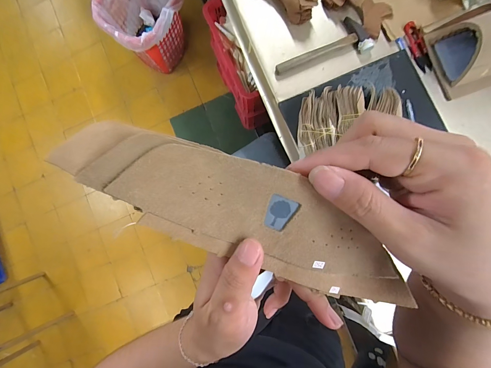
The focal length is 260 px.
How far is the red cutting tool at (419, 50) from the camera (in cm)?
59.5
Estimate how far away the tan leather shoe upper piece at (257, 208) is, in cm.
15.7
